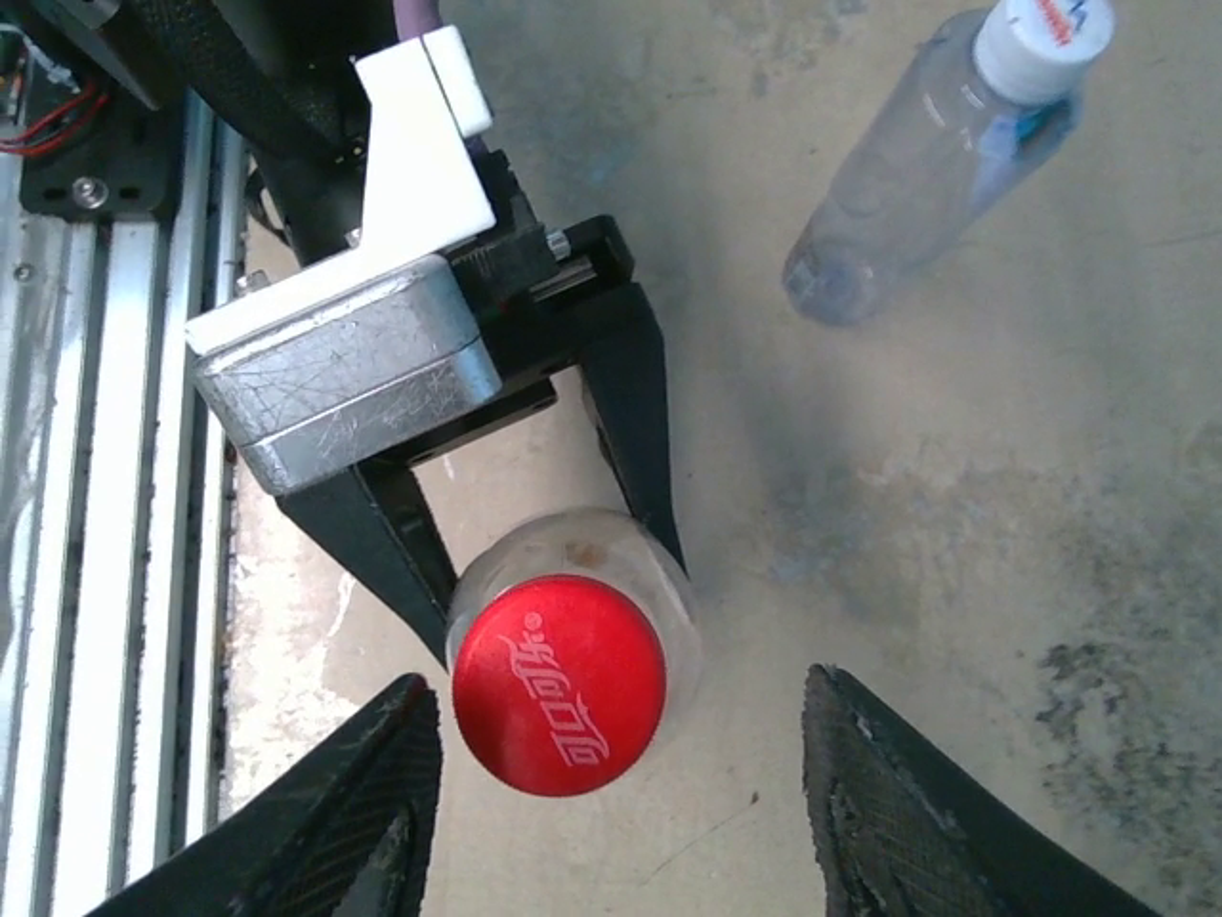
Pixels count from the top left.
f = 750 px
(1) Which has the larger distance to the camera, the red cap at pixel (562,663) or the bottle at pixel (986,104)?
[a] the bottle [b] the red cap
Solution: a
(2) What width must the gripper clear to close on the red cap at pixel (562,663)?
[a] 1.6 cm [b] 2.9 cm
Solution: b
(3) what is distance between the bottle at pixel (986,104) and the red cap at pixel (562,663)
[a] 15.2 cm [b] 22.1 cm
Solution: b
